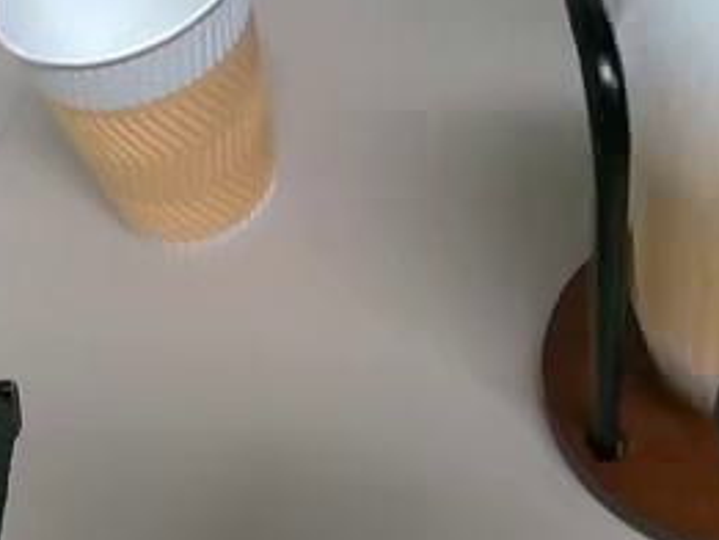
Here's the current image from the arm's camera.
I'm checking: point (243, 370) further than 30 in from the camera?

No

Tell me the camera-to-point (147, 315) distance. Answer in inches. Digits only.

13.3

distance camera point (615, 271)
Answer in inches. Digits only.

8.6

